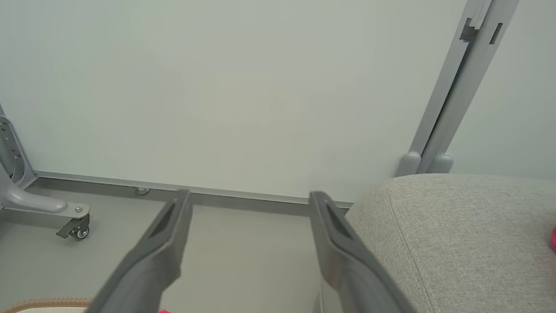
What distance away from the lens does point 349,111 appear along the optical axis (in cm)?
62.3

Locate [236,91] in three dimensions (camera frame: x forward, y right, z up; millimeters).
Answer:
(602, -86, 131)

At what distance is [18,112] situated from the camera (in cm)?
62.4

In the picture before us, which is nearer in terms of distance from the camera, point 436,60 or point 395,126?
point 436,60

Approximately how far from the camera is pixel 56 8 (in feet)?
1.684

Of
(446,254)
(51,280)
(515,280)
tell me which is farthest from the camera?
(51,280)

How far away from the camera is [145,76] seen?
585 mm

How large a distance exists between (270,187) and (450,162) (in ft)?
1.289

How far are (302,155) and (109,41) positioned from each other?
1.525ft

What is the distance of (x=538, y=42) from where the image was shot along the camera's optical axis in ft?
1.814

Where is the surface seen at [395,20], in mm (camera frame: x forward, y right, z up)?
(540, 199, 232)

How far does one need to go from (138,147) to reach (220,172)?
8.10 inches

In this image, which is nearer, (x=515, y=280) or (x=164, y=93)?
(x=515, y=280)

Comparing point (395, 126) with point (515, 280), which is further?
point (395, 126)

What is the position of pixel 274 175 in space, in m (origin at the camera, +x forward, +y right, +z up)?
(0.707, -0.009, -0.047)

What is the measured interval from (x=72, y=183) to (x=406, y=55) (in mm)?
911

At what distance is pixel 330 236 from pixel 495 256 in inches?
10.45

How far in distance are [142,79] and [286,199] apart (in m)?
0.433

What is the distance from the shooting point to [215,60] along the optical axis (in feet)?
1.870

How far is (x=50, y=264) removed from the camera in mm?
570

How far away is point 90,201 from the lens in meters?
0.749

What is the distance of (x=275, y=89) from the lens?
60.0 cm

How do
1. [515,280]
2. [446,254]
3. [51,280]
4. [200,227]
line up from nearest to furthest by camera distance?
[515,280] < [446,254] < [51,280] < [200,227]
